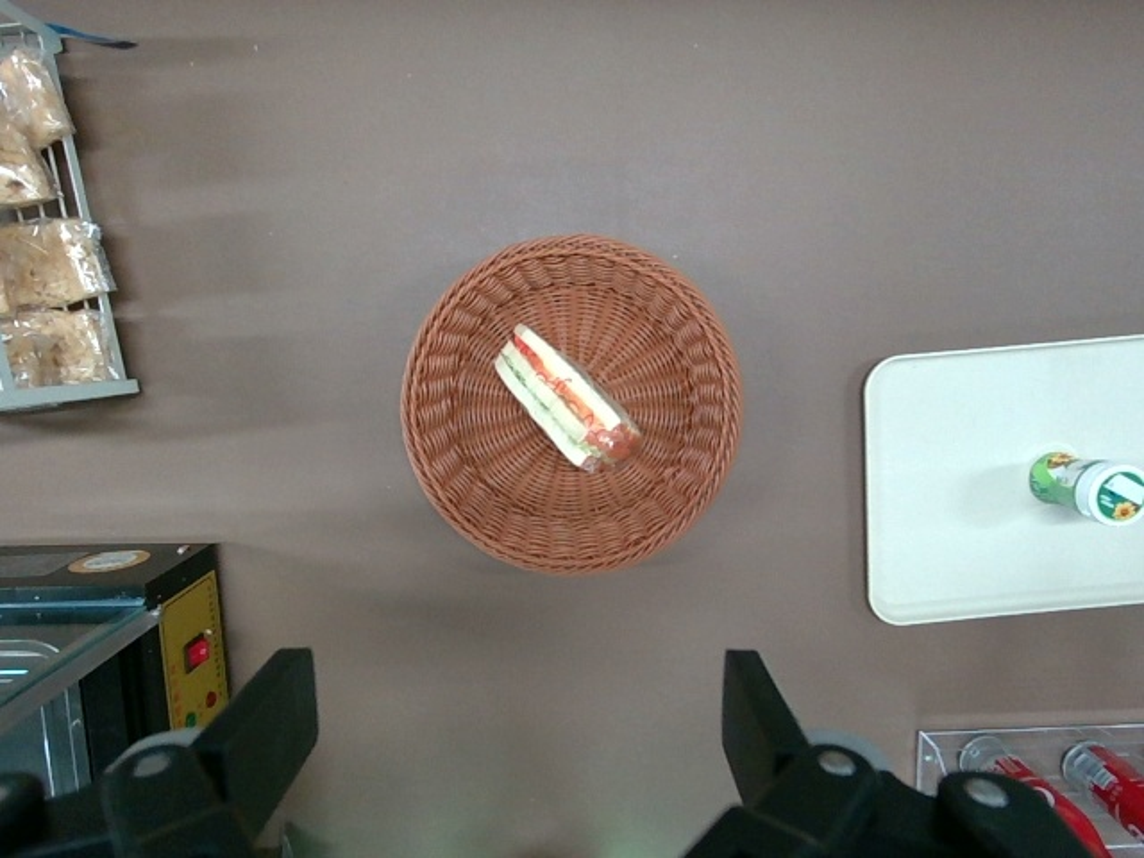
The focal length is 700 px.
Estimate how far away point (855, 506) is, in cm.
65.2
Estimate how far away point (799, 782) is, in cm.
9.5
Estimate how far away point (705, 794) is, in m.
0.691
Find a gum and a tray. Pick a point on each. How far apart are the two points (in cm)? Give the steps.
Gum: pixel (1087, 485), depth ~ 57.1 cm
Tray: pixel (966, 481), depth ~ 64.9 cm
Difference across the image ~ 5.8 cm
Depth difference = 64.9 - 57.1 = 7.8 cm
Straight-line distance = sqrt(difference across the image**2 + depth difference**2) = sqrt(5.8**2 + 7.8**2) = 9.7 cm
